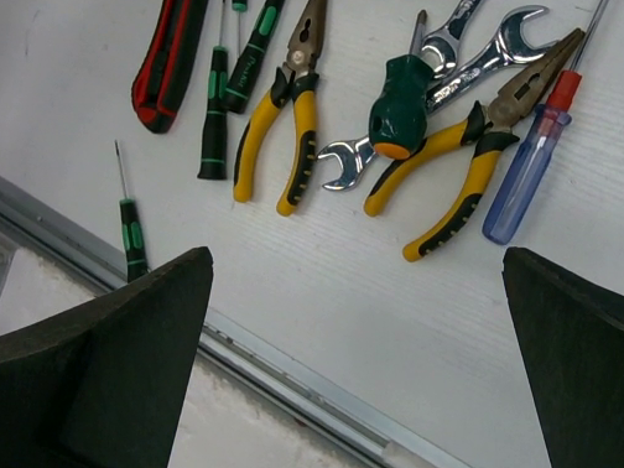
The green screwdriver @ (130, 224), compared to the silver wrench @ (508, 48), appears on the left side in the image.
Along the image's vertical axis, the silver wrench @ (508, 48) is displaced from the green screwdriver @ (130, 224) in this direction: up.
